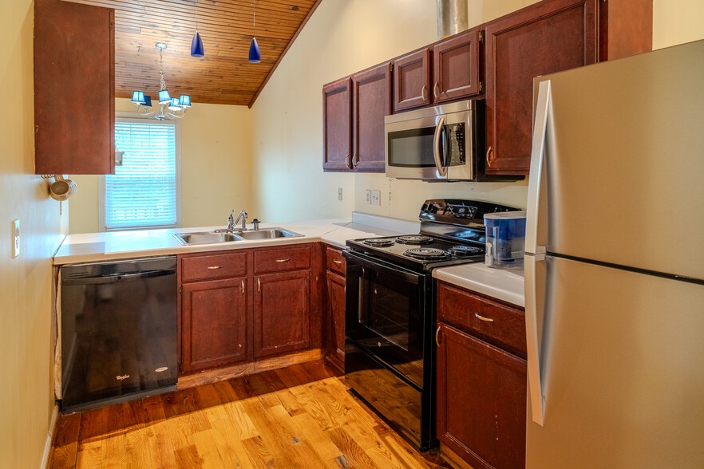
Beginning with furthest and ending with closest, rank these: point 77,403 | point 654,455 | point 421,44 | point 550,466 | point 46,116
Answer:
1. point 421,44
2. point 77,403
3. point 46,116
4. point 550,466
5. point 654,455

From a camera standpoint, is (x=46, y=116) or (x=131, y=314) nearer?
(x=46, y=116)

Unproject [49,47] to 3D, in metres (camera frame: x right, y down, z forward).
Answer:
(-1.32, -0.81, 2.08)

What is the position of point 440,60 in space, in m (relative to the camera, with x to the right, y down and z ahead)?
(0.46, -0.89, 2.45)

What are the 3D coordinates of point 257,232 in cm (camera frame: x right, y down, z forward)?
(-73, -2, 368)

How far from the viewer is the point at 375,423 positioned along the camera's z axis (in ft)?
8.34

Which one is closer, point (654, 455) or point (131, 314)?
point (654, 455)

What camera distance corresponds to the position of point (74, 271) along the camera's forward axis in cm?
256

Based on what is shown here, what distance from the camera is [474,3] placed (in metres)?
2.69

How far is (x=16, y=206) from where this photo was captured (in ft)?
4.99

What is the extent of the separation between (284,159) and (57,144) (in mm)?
3714

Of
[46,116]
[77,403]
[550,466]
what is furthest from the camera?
[77,403]

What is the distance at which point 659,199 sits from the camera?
112cm

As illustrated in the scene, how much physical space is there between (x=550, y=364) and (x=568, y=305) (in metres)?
0.21

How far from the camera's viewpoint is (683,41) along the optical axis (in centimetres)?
195

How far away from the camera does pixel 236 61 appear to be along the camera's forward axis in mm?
5633

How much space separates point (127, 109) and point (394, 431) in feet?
18.7

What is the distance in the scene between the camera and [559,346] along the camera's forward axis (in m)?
1.39

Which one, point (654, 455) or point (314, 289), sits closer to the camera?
point (654, 455)

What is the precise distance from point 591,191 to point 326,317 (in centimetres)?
231

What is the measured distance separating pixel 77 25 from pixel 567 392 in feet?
7.96

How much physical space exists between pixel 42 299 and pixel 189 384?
1.13 metres

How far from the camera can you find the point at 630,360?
1207 millimetres
